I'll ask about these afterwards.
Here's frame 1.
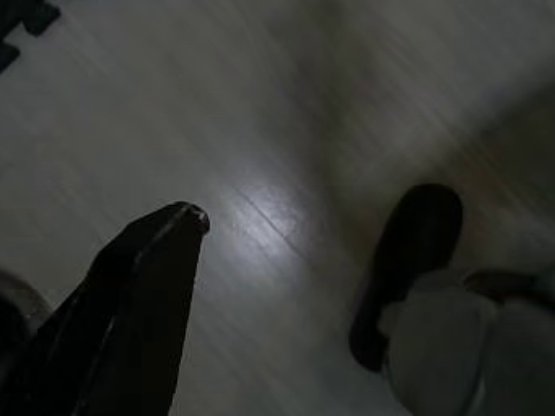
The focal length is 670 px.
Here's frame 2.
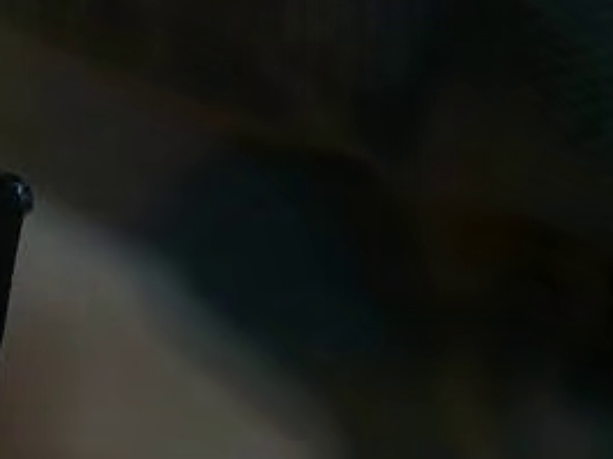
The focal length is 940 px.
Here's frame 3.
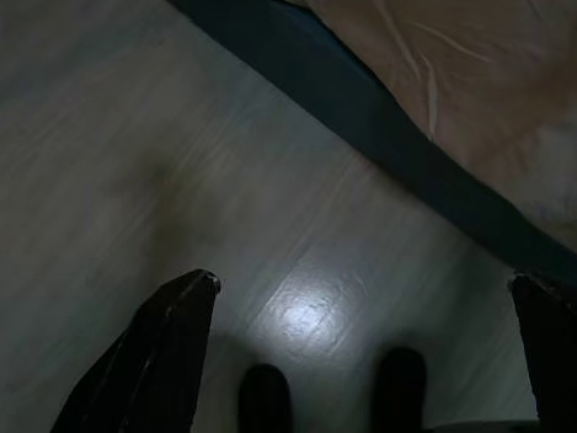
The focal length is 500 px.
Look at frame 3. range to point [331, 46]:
0.501 metres
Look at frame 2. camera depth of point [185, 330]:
0.161 metres
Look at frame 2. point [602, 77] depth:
0.070 metres
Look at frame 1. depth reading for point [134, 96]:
0.608 metres
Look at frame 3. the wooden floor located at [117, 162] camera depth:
0.667 metres
